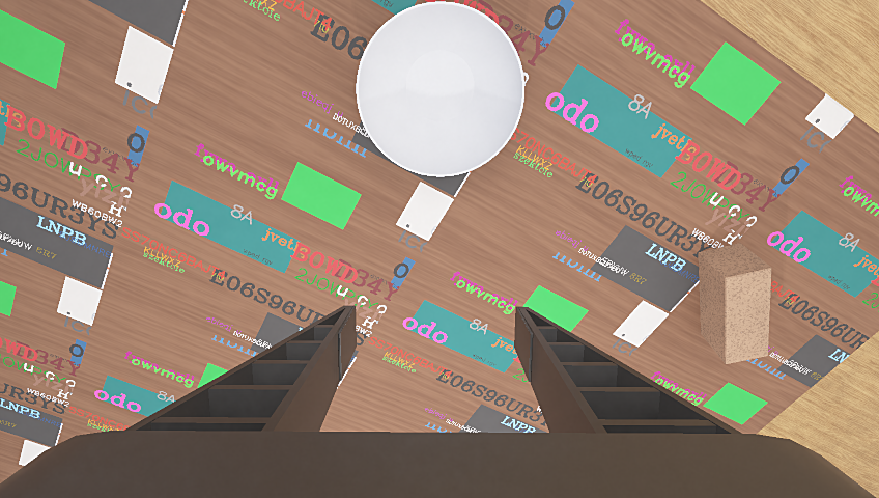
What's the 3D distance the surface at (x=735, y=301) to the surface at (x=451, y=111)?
25.5 centimetres
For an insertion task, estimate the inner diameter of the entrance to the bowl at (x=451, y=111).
10.1 centimetres
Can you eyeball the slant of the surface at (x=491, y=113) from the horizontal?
45 deg
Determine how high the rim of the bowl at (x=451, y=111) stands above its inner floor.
3.7 centimetres
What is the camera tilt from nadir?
27 deg
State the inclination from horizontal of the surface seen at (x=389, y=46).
51 deg
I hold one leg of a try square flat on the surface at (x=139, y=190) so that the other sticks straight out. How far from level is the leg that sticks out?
90 deg
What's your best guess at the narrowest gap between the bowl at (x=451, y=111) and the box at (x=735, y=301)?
19.4 centimetres
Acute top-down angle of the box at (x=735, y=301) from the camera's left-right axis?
75 deg
